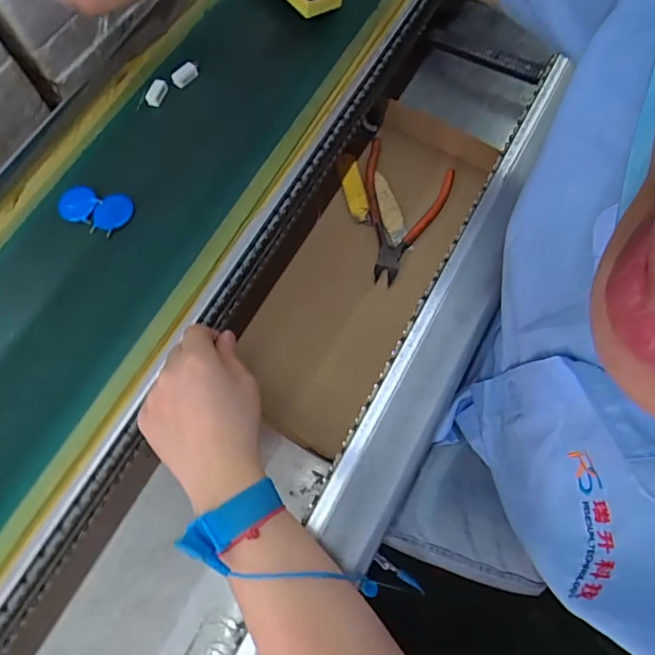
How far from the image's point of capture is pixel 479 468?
484 millimetres

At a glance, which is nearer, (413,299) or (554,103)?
(554,103)

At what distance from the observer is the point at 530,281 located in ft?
1.044

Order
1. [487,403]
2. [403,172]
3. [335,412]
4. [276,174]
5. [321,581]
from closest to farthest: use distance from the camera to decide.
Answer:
[321,581]
[487,403]
[276,174]
[335,412]
[403,172]

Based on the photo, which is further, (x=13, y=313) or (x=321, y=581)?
(x=13, y=313)

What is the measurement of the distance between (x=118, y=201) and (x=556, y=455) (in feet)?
1.240

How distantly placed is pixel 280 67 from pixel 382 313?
0.266m

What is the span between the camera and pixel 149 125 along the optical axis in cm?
46.7

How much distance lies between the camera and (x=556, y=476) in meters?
0.301

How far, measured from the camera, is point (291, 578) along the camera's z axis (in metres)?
0.276

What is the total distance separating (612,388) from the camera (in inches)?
9.01

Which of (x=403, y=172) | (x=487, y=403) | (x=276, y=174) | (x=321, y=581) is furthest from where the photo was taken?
(x=403, y=172)

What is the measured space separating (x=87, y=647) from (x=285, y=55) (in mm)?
561

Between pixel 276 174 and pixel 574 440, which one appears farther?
pixel 276 174

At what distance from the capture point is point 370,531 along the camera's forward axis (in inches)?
13.13

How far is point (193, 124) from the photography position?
48.3 cm

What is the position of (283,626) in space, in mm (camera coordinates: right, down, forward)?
(-23, 156, 264)

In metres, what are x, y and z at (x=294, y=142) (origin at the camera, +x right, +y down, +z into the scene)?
(-0.028, -0.158, 0.431)

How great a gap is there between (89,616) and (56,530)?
0.125 m

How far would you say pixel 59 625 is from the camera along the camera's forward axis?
41.6 centimetres

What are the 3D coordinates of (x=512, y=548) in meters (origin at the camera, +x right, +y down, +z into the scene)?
(0.169, 0.203, 0.464)

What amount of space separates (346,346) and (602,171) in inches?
10.87

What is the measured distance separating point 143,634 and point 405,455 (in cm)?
26.6
